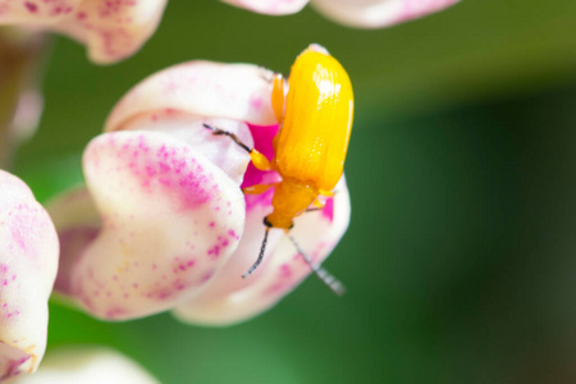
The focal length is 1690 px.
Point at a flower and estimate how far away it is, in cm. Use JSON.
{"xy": [184, 205], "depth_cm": 7.9}
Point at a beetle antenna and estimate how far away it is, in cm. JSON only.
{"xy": [320, 272], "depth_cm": 9.5}
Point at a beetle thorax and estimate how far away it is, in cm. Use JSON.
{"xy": [291, 202], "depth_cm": 8.2}
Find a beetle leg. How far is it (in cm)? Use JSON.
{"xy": [251, 151], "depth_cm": 8.0}
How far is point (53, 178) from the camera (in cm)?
12.2
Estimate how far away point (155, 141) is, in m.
0.08
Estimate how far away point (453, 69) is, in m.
0.11
